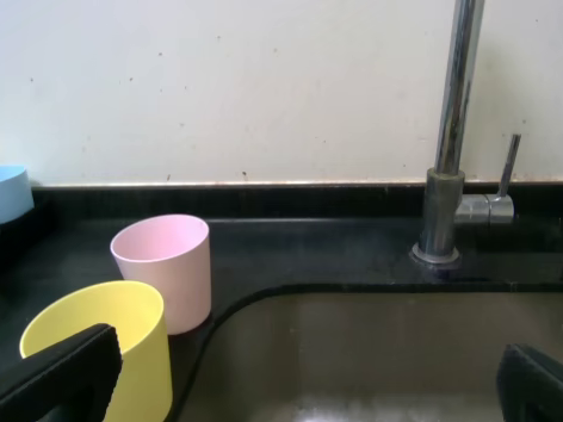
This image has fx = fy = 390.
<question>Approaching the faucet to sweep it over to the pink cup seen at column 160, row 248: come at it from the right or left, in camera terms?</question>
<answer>Right.</answer>
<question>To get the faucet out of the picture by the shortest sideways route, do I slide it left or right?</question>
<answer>Right.</answer>
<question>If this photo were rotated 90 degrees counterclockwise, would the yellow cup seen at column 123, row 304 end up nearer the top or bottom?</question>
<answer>Bottom.</answer>
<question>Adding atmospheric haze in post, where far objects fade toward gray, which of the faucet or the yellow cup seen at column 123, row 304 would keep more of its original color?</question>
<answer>The yellow cup.</answer>
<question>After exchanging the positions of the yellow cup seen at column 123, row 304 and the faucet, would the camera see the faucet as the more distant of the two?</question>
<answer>No.</answer>
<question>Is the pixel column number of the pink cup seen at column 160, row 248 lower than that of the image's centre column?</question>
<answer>Yes.</answer>
